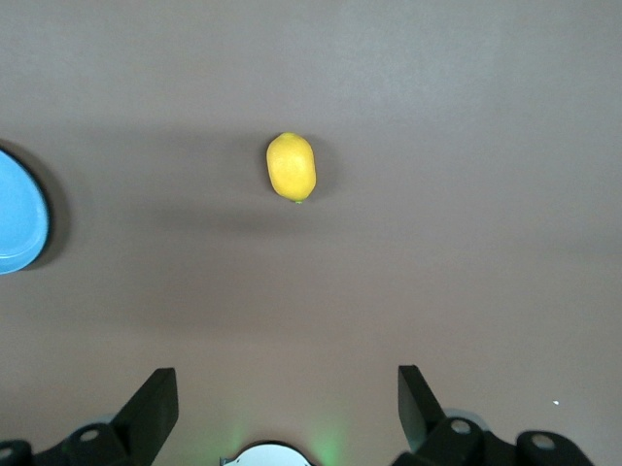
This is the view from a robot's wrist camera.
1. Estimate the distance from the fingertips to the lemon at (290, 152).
About 32.6 cm from the lemon at (290, 152).
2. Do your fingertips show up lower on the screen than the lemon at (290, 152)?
Yes.
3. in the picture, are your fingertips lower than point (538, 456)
No.
